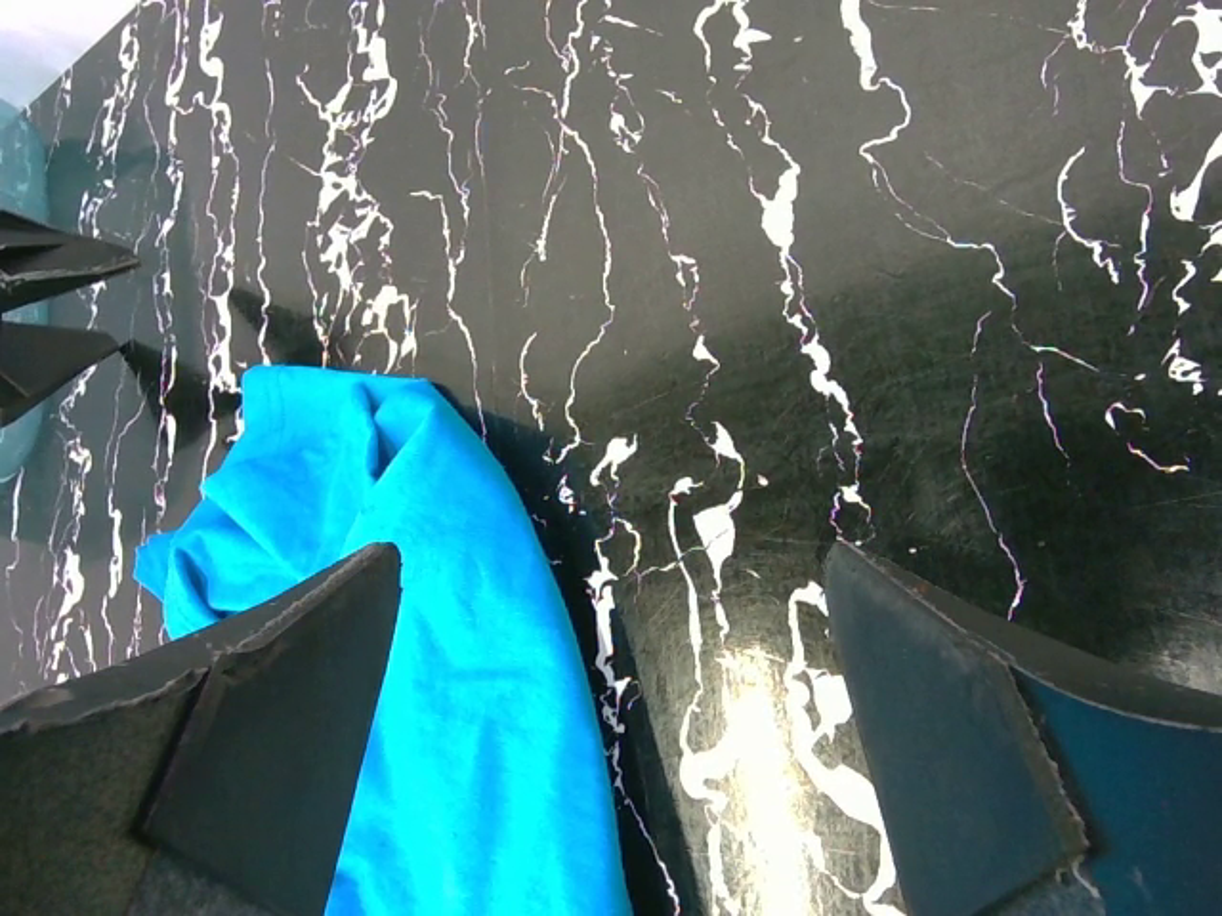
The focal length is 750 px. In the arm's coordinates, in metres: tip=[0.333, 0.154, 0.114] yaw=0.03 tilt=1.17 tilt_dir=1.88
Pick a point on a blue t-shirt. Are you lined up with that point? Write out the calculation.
Blue t-shirt: at (440, 630)
Spot straight below the gripper: (787, 585)
Offset right in the picture ≈ -0.107 m
Offset up in the picture ≈ -0.013 m
Picture right, in the arm's axes = (cos(yaw), sin(yaw)) = (cos(0.03), sin(0.03)) = (1.000, 0.030)
Picture up, in the arm's axes = (-sin(yaw), cos(yaw)) = (-0.030, 1.000)
Move = offset right · picture right + offset up · picture up = -0.107 · (1.000, 0.030) + (-0.013) · (-0.030, 1.000) = (-0.107, -0.016) m
New position = tip + move = (0.333, 0.154) + (-0.107, -0.016) = (0.226, 0.138) m
Length of the move = √((-0.107)² + (-0.016)²) = 0.108 m
Lined up (within 0.02 m)? 0.108 ≥ 0.02, so no
